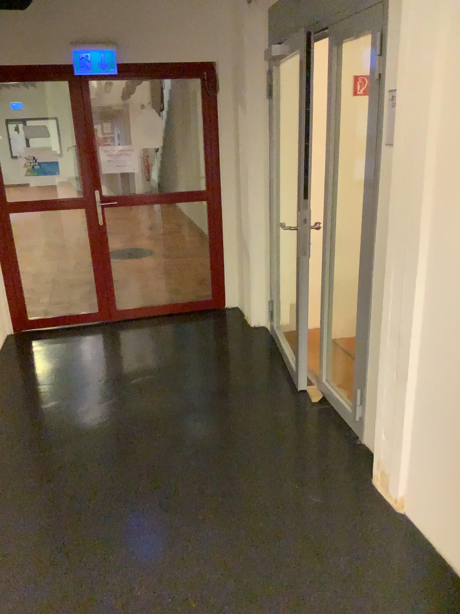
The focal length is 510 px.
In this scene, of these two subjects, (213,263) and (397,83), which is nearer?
(397,83)

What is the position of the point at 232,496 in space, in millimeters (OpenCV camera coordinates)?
(15, 896, 2324)

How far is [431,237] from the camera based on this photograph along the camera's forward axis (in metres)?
1.75

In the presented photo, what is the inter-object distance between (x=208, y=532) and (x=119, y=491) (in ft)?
1.64

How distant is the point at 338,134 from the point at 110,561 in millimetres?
2363

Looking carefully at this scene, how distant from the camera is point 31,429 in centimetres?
291

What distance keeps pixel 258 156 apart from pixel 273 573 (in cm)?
292

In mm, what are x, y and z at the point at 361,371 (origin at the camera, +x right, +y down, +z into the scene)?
(696, 374, 2666)

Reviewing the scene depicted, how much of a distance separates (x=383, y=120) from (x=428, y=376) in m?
1.06

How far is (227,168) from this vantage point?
14.2 feet

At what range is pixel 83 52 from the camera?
3.77m

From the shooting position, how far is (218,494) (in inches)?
92.3

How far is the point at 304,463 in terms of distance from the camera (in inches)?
99.8

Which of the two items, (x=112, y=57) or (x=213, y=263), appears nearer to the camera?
(x=112, y=57)

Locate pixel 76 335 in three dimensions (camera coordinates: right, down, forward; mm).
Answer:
(-1274, 297, 4254)

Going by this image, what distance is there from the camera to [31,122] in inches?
156

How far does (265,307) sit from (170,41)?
7.34ft

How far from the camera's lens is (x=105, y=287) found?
4457mm

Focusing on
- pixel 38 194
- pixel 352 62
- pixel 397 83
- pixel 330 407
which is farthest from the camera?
pixel 38 194

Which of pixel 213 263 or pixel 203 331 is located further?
pixel 213 263

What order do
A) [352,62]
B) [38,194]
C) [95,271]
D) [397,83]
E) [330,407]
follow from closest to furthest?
1. [397,83]
2. [352,62]
3. [330,407]
4. [38,194]
5. [95,271]

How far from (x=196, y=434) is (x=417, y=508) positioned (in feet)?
4.01

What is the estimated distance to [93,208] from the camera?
4.20m
